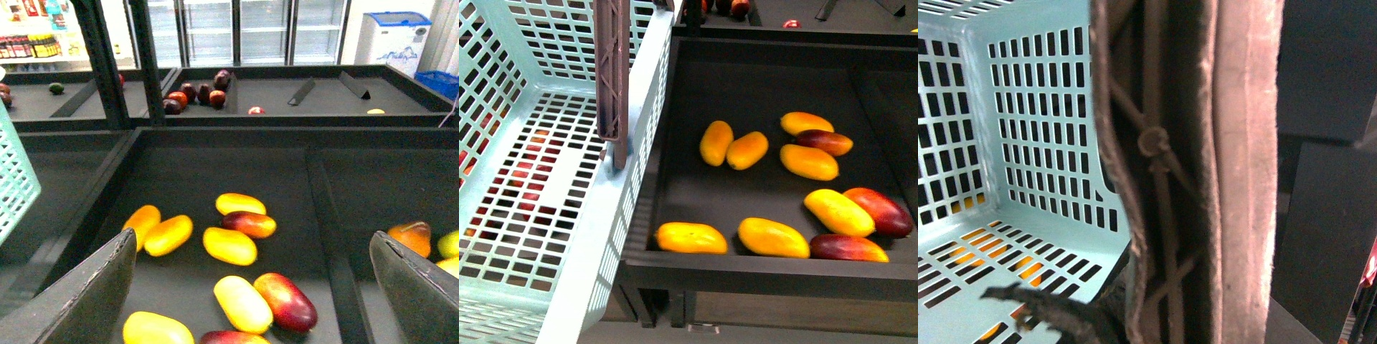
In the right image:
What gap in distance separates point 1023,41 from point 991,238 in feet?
0.667

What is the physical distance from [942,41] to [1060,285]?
256 millimetres

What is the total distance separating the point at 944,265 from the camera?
262mm

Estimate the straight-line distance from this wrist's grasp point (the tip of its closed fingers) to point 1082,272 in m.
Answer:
0.184

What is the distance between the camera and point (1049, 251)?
28.3 cm

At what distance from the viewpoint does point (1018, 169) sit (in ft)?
1.082

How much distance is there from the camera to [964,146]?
1.009 ft

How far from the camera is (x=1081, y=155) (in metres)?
0.293

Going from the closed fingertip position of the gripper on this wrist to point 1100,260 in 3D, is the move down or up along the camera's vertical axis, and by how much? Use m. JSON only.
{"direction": "down", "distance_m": 0.060}

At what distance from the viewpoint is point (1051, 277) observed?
0.253 meters

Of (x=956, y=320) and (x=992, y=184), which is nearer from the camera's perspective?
(x=956, y=320)

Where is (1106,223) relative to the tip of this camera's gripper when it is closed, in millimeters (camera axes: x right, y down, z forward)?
(-51, 28, 198)

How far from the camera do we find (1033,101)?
0.972 feet

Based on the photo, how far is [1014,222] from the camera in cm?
32.6

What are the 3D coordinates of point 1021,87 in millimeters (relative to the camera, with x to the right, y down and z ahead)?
(-131, -92, 297)

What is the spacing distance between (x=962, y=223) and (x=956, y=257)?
5.8cm

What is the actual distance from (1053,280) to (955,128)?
7.46 inches

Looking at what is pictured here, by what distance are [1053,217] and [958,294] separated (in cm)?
11.8

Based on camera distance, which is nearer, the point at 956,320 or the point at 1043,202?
the point at 956,320

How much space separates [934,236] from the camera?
29.6cm

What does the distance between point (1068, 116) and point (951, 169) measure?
0.459 feet

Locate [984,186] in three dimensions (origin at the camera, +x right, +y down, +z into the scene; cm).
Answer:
(-19.1, 1.2, 33.3)

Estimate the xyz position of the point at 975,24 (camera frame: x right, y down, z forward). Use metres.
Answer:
(-0.163, -0.144, 0.269)
